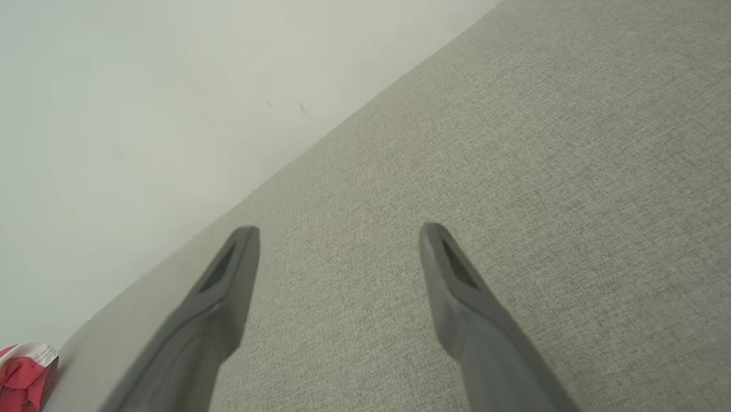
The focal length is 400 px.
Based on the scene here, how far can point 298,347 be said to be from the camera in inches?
9.56

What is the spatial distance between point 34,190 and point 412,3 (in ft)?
2.25

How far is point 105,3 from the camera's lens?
515mm

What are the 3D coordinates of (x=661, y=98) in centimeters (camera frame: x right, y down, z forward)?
(15.0, -5.5, 20.5)

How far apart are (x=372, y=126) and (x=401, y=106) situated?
0.03 metres

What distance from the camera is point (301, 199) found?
36.9cm

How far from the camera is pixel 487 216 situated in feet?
0.73

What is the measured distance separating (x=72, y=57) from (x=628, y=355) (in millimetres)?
700

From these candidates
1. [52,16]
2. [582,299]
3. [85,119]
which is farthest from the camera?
[85,119]

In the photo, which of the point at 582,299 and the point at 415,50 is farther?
the point at 415,50

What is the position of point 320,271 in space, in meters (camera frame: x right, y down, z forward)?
(-0.032, 0.046, 0.277)

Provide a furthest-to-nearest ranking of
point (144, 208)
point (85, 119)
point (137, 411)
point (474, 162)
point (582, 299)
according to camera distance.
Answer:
point (144, 208)
point (85, 119)
point (474, 162)
point (582, 299)
point (137, 411)

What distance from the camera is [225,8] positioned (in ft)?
1.75

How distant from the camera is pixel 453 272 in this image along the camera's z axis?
0.300 feet

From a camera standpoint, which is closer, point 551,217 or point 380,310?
point 551,217

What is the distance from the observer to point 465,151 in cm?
26.7

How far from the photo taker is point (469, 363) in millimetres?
76

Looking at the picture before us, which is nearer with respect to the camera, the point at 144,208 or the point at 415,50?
the point at 415,50

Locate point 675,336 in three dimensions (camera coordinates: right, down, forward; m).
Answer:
(0.112, 0.047, 0.141)

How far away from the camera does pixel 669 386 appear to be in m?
0.13

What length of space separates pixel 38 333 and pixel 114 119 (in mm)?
598

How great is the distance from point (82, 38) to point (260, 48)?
242mm

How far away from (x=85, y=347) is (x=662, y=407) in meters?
0.61
